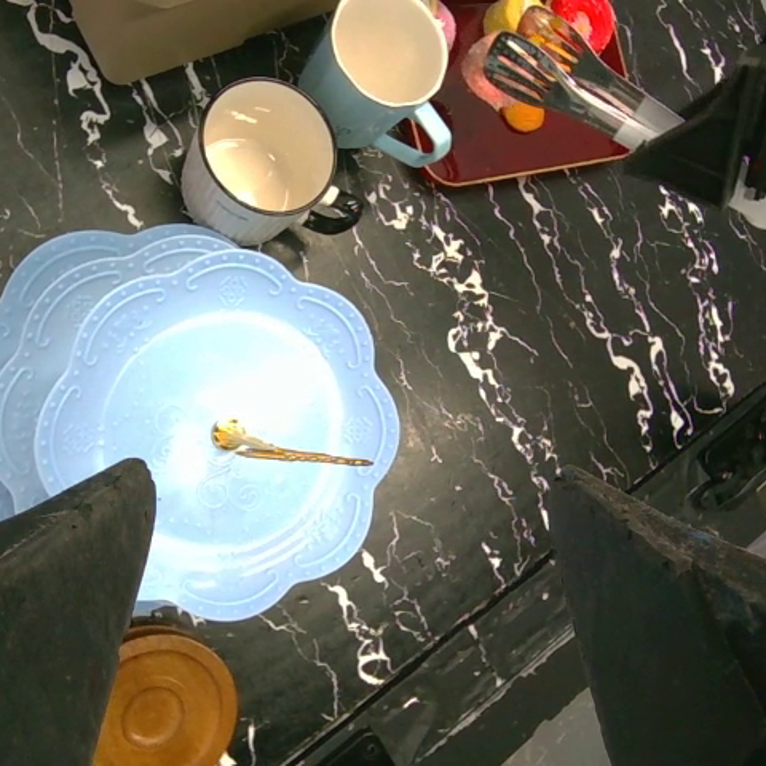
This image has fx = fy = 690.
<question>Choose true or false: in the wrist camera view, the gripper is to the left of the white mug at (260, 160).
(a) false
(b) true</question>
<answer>a</answer>
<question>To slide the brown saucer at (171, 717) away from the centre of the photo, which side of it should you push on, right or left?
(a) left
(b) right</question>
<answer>b</answer>
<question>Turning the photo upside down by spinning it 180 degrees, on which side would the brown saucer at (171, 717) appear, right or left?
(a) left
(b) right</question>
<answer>b</answer>
